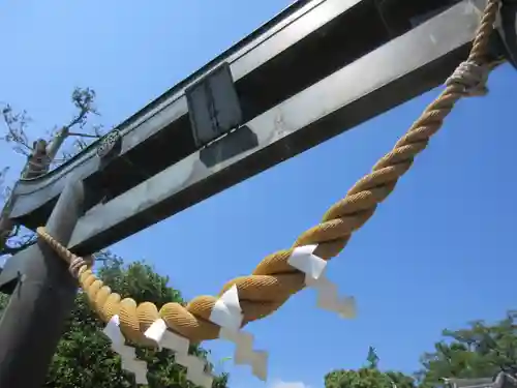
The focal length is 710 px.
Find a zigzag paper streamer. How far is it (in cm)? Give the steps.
Position in the image: (234, 334)
Edge pixels: (220, 297), (262, 380)
Size in the image = sqrt((262 - 220)**2 + (380 - 297)**2) = 93 px
Real size ~ 40.4 cm
Depth = focal length * real size / size in the image = 710 * 40.4 / 93 = 308.4 cm
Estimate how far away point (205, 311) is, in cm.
317.0
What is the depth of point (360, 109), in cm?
446.8
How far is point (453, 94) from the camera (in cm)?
341.2
